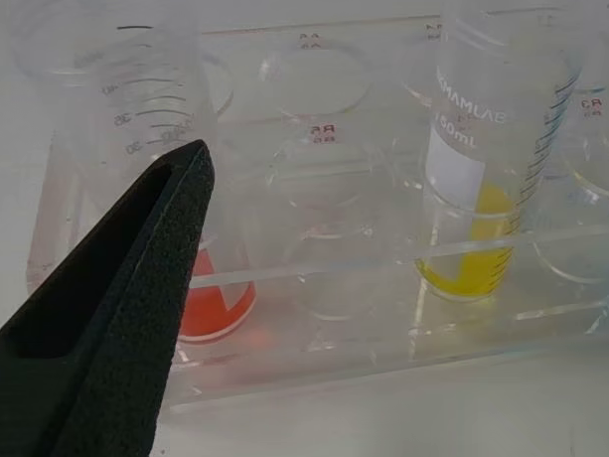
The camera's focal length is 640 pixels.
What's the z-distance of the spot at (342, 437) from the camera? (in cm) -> It's about 20 centimeters away.
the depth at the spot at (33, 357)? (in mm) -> About 83 millimeters from the camera.
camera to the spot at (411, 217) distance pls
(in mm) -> About 229 millimeters from the camera.
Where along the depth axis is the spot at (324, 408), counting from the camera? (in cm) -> About 20 centimeters from the camera.
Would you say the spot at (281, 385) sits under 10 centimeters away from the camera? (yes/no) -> no
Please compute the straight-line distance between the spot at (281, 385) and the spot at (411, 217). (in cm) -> ~7 centimeters
